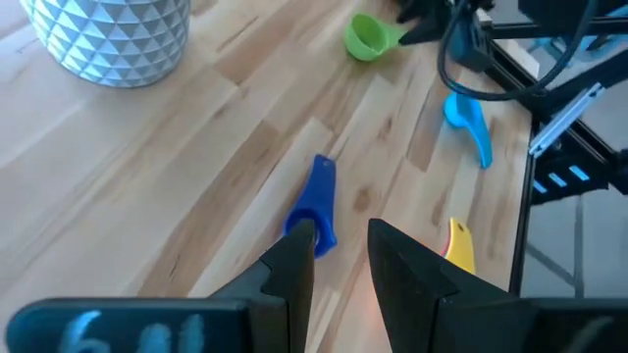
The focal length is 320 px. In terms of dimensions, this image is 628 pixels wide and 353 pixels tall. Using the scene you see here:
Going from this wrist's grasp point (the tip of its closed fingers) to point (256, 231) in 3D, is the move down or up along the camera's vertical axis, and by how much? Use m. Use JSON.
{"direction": "down", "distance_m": 0.034}

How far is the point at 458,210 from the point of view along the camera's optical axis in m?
0.451

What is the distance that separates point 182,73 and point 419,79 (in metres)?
0.361

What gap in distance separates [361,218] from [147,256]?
0.742 feet

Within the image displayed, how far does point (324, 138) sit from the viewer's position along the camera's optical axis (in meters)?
0.395

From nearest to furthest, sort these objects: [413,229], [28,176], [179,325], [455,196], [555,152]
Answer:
[179,325]
[28,176]
[413,229]
[455,196]
[555,152]

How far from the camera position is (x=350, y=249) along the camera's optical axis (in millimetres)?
358

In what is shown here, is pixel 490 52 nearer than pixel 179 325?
No

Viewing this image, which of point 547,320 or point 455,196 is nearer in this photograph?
point 547,320

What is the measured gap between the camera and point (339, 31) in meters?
0.475

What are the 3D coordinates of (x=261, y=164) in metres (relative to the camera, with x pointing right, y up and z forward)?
(-0.060, 0.016, 0.348)

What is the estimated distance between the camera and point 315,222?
0.338 m

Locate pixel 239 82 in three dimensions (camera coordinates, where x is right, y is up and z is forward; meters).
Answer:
(-0.089, 0.113, 0.371)

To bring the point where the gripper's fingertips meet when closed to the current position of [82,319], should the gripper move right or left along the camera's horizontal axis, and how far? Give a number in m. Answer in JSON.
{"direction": "left", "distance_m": 0.036}

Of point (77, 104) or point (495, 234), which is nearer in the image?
point (77, 104)

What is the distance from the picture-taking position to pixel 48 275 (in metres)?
0.241

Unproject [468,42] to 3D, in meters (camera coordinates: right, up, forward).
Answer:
(0.150, 0.135, 0.311)

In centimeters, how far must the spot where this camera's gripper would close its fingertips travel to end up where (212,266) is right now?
21.9

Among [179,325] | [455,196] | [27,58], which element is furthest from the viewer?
[455,196]

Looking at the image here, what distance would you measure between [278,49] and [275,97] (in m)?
0.076

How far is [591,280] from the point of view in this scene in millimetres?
1956

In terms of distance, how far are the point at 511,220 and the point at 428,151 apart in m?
0.177

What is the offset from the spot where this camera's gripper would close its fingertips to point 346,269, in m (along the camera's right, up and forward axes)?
(0.023, -0.079, 0.238)

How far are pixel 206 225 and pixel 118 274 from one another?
0.080 meters

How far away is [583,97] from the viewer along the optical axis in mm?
549

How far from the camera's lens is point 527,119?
617 millimetres

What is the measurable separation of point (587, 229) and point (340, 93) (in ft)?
8.312
